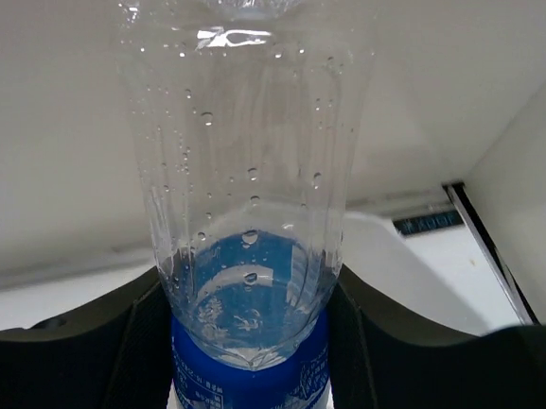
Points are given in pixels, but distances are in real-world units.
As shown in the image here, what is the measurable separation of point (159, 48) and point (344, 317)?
0.863 feet

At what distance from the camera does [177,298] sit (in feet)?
0.39

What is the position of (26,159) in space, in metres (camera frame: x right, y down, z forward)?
(-0.230, -0.042, 0.341)

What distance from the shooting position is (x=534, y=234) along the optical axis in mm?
495

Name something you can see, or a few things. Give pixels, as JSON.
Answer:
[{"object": "blue-labelled bottle", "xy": [249, 269]}]

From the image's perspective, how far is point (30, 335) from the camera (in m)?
0.06

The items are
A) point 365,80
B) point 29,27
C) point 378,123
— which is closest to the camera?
point 29,27

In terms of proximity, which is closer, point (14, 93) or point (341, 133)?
point (14, 93)

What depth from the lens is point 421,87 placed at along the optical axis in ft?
1.28

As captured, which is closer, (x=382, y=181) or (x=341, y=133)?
(x=341, y=133)

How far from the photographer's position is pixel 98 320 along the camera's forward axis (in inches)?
3.01

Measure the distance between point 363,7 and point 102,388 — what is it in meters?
0.31

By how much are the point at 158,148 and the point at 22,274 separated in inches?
12.88

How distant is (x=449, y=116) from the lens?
1.458ft

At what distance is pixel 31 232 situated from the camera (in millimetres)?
440

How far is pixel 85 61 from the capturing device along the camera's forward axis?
0.907 feet

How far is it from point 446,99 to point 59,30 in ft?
1.23

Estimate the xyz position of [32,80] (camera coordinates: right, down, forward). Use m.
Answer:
(-0.181, -0.093, 0.278)
